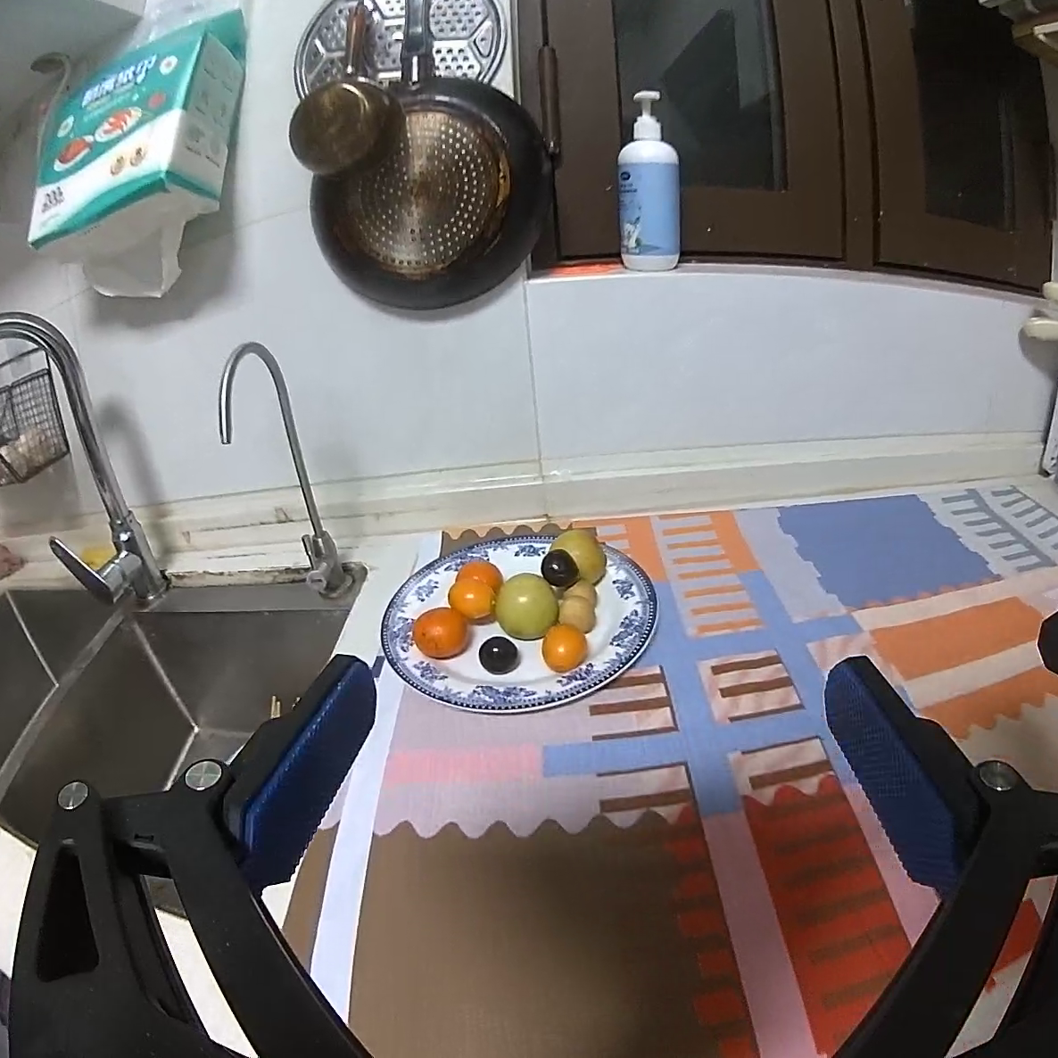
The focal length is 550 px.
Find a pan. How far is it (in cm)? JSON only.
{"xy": [430, 202], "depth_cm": 39.7}
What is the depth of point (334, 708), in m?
0.087
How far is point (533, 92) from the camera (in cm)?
44.1
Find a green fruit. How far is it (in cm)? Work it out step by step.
Pixel: (526, 604)
Endpoints: (500, 627), (551, 586)
Span in the image = √((551 - 500)² + (627 - 586)²) = 65 px
Real span ≈ 4.8 cm
Distance = focal length · real span / span in the image = 550 · 4.8 / 65 = 40.6 cm
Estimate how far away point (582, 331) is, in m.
0.507
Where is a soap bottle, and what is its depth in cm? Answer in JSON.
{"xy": [649, 192], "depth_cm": 45.4}
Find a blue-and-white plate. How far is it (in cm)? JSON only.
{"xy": [623, 647], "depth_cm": 37.7}
